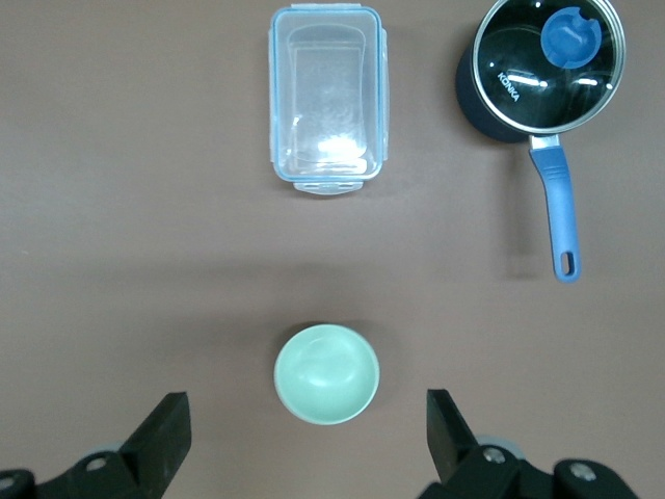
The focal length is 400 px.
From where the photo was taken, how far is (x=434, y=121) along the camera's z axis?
53.7 centimetres

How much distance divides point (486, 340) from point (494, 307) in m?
0.049

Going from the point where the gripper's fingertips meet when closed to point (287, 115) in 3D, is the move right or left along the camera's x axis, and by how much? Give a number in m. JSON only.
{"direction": "left", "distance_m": 0.048}

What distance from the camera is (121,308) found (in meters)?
0.566

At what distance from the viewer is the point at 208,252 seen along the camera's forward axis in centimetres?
55.7

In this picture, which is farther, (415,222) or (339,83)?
(415,222)

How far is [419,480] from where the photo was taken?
58.6 cm

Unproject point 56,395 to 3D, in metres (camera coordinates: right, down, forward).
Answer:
(-0.405, 0.210, 0.579)

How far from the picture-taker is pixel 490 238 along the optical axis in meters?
0.550

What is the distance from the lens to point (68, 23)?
529 millimetres

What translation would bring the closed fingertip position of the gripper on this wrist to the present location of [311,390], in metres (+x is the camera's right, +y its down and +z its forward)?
(-0.023, 0.135, 0.397)

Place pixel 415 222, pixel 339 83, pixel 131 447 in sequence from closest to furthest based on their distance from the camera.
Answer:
pixel 131 447
pixel 339 83
pixel 415 222

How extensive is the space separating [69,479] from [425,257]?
0.496 meters

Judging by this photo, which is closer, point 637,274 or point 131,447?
point 131,447

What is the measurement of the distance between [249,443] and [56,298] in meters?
0.345

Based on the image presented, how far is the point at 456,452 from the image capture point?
0.369 ft

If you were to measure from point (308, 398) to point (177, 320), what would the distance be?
0.214 meters

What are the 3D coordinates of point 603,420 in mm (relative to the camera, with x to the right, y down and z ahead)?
(386, 244, 573)

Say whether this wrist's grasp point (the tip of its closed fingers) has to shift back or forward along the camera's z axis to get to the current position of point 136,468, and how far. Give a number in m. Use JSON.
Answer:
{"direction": "back", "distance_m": 0.052}

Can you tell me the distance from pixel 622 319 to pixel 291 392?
0.473 m

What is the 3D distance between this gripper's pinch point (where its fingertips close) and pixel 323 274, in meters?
0.397

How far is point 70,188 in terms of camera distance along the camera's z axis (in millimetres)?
550

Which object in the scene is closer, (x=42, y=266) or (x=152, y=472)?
(x=152, y=472)

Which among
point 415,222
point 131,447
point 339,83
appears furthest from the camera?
point 415,222

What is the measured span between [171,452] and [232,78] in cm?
50.7

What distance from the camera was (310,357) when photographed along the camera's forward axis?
56.0cm

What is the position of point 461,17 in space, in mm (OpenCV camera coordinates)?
(166, -307, 523)
